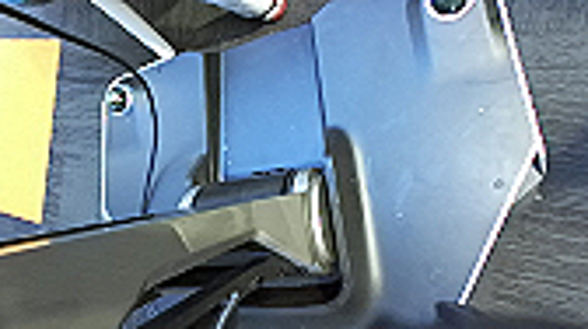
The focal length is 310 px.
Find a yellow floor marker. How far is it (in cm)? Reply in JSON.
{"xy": [29, 54], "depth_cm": 102.4}
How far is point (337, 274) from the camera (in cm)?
42.2
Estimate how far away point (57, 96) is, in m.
0.999
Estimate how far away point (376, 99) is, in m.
0.405
